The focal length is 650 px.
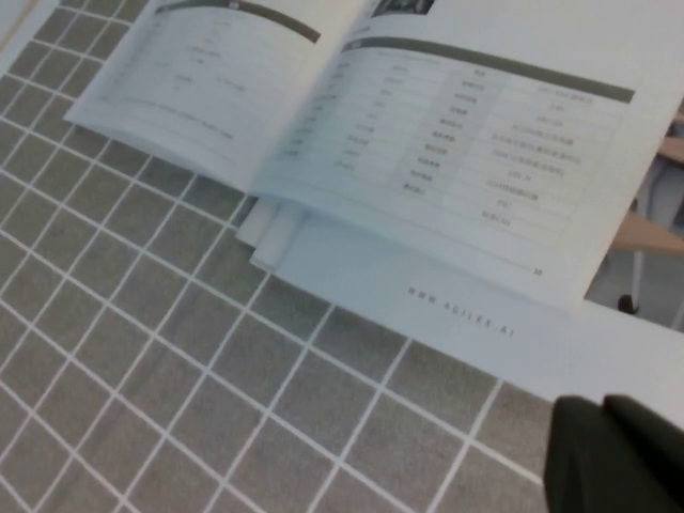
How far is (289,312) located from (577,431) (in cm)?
25.9

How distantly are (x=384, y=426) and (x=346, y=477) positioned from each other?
0.093 feet

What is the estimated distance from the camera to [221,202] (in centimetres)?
40.8

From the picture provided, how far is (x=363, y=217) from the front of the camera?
13.32 inches

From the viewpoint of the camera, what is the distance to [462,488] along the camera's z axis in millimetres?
277

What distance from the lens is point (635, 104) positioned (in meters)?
0.306

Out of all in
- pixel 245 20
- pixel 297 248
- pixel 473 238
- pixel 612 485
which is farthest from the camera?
pixel 245 20

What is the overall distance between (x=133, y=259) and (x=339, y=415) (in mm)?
185

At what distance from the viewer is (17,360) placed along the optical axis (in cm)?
42.1

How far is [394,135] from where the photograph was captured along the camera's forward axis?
350mm

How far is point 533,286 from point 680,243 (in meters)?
0.061

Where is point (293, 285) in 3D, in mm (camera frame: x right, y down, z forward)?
(-26, 8, 357)

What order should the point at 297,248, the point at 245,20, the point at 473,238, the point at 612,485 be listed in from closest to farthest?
the point at 612,485 → the point at 473,238 → the point at 297,248 → the point at 245,20

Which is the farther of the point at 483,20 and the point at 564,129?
the point at 483,20

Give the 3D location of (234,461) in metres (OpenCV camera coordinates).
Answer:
(-0.053, 0.096, 0.327)

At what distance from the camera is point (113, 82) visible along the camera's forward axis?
0.494m

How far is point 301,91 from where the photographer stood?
41.3 cm

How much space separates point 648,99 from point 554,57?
0.052 m

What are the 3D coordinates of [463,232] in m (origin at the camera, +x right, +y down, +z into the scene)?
(0.059, -0.018, 0.312)

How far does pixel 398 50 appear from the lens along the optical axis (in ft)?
1.228

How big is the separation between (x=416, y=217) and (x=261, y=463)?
14.4cm

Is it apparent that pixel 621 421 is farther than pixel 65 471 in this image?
No
